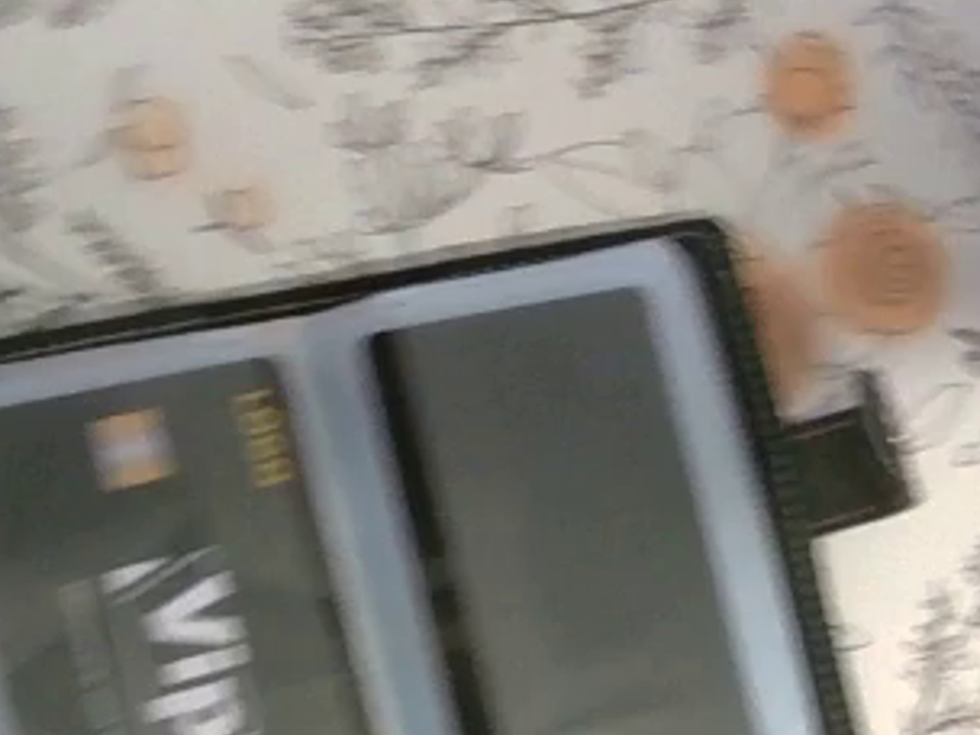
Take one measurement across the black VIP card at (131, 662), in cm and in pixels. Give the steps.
Physical span: about 5.1 cm
Edge pixels: (4, 695), (335, 611)
Span in the image = sqrt((335 - 4)^2 + (695 - 611)^2) = 341 px
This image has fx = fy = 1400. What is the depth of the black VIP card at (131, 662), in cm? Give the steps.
Depth = focal length * physical span / span in the image = 1400 * 5.1 / 341 = 20.9 cm
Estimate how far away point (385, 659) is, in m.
0.221
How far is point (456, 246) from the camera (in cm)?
24.6
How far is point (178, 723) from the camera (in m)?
0.211
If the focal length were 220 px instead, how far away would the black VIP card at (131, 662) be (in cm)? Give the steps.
Depth = focal length * physical span / span in the image = 220 * 5.1 / 341 = 3.3 cm
